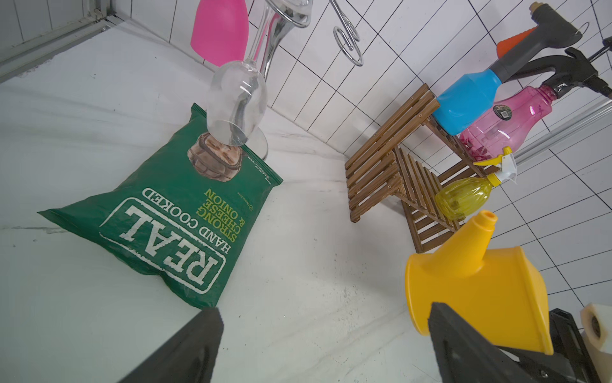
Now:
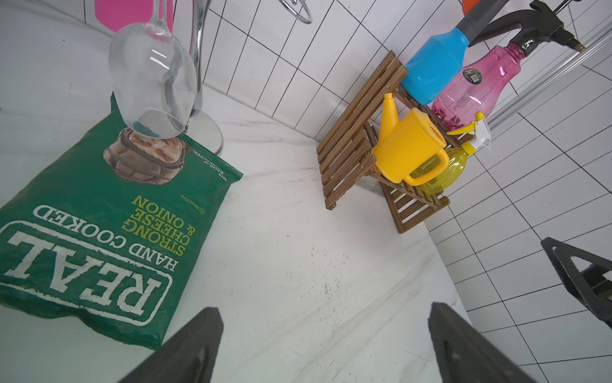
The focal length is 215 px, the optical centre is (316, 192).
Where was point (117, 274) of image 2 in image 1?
[189, 249]
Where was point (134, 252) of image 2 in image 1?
[202, 233]
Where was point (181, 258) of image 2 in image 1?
[233, 244]
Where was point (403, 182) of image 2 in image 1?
[426, 204]
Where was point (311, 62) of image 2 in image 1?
[349, 86]
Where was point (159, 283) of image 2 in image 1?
[216, 262]
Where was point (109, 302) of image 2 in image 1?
[181, 270]
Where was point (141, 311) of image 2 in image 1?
[201, 282]
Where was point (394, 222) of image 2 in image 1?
[412, 241]
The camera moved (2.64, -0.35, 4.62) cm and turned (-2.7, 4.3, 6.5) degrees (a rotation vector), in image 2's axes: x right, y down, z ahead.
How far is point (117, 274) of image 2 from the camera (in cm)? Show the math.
Match in image 1: (189, 249)
Lens distortion: small
With the camera's turn undone = (189, 249) rotated by (2.7, -4.3, -6.5) degrees = (175, 256)
Shift in x = 175 - 117 = 58 px
Pixels from centre = 175 - 316 = -141 px
Depth = (focal length × move right - pixels from centre × move ahead) / shift = (215 × 2.64 - (-141) × 4.62) / 58 = (567.6 - (-651.42)) / 58 = 1219.02 / 58 = 21.0 cm
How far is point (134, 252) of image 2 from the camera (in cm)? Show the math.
Match in image 1: (202, 233)
Lens distortion: small
With the camera's turn undone = (202, 233) rotated by (2.7, -4.3, -6.5) degrees = (187, 238)
Shift in x = 187 - 134 = 53 px
Pixels from centre = 187 - 316 = -129 px
Depth = (focal length × move right - pixels from centre × move ahead) / shift = (215 × 2.64 - (-129) × 4.62) / 53 = (567.6 - (-595.98)) / 53 = 1163.58 / 53 = 22.0 cm
